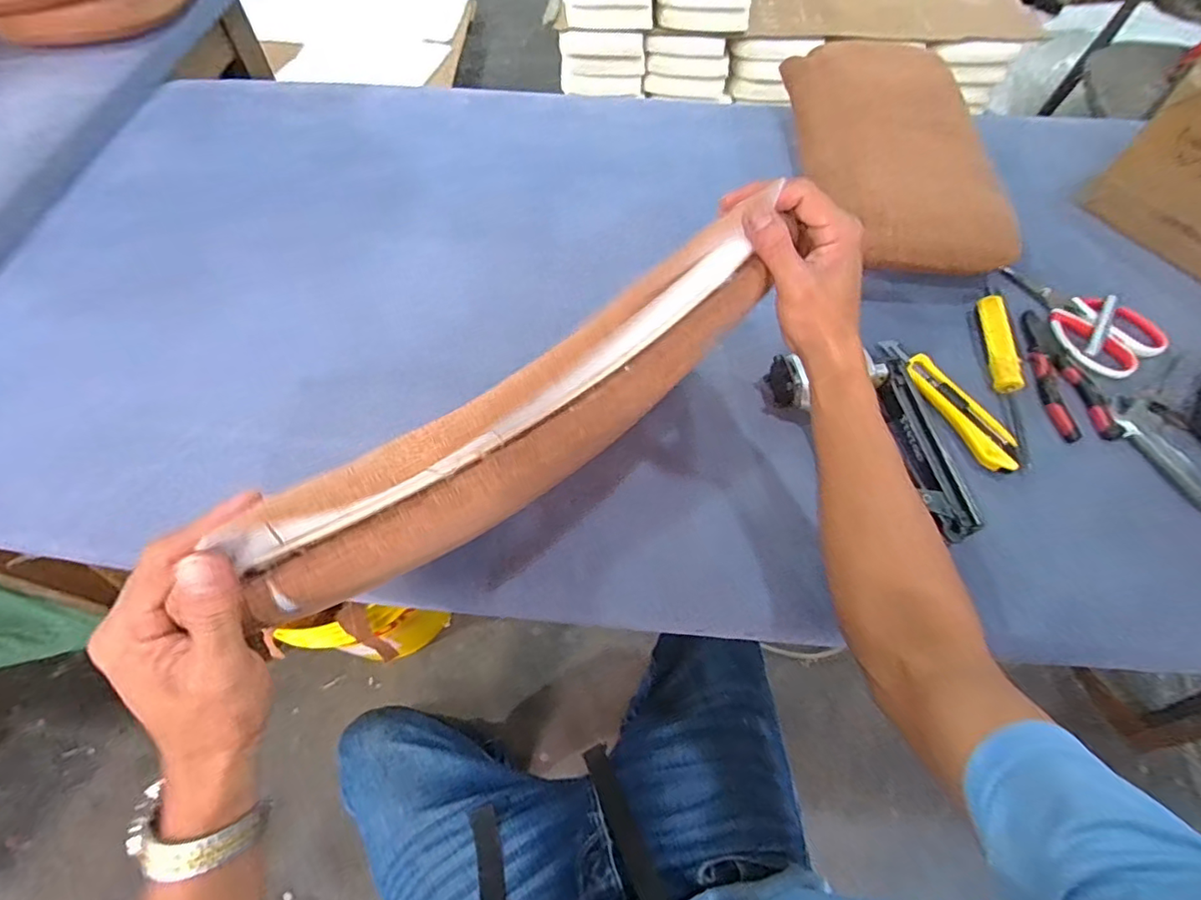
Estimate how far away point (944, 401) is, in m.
0.52
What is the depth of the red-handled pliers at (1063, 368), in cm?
54.8
